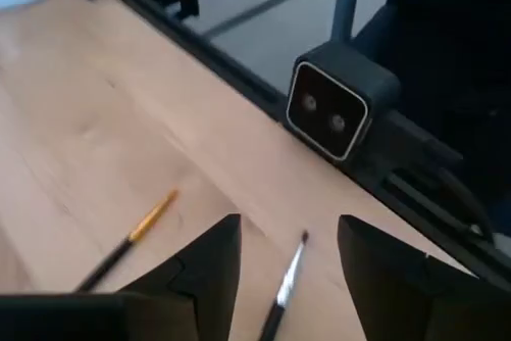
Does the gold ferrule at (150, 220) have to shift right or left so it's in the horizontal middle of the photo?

right

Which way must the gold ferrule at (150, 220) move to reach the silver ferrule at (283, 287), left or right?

right

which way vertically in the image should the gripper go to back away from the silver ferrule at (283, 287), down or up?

up

